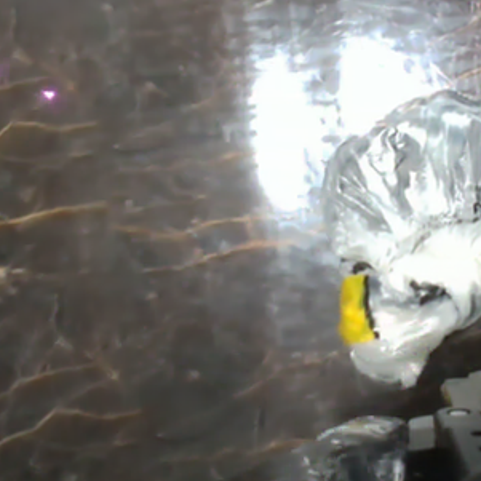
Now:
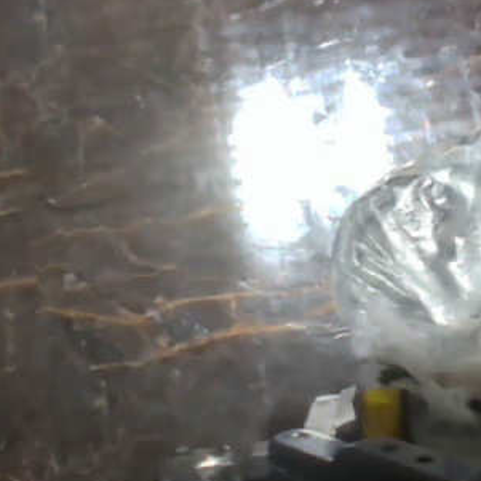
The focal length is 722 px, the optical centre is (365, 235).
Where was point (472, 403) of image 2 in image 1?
[413, 284]
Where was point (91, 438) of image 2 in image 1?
[145, 322]
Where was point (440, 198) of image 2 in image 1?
[400, 144]
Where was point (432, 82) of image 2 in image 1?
[403, 57]
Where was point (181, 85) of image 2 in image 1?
[212, 59]
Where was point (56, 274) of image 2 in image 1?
[119, 200]
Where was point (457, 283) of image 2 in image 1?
[410, 205]
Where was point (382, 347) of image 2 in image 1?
[354, 248]
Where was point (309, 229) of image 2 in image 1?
[306, 168]
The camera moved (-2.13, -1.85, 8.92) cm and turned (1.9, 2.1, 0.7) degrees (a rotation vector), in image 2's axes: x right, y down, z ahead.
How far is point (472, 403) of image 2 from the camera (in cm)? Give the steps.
Match in image 1: (413, 284)
Lens distortion: small
With the camera's turn undone = (413, 284) rotated by (-1.9, -2.1, -0.7) degrees = (387, 308)
Parallax in y = 308 - 403 = -95 px
Pixels from centre = 308 - 235 = 73 px
Depth = (focal length * move down - pixels from centre * move ahead) / parallax = (722 * (-1.85) - 73 * 8.92) / (-95) = (-1335.7 - 651.16) / (-95) = -1986.86 / (-95) = 20.9 cm
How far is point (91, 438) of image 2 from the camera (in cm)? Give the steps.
Match in image 1: (145, 322)
Lens distortion: small
With the camera's turn undone = (145, 322) rotated by (-1.9, -2.1, -0.7) degrees = (116, 350)
Parallax in y = 350 - 438 = -88 px
Pixels from centre = 350 - 235 = 115 px
Depth = (focal length * move down - pixels from centre * move ahead) / parallax = (722 * (-1.85) - 115 * 8.92) / (-88) = (-1335.7 - 1025.8) / (-88) = -2361.5 / (-88) = 26.8 cm
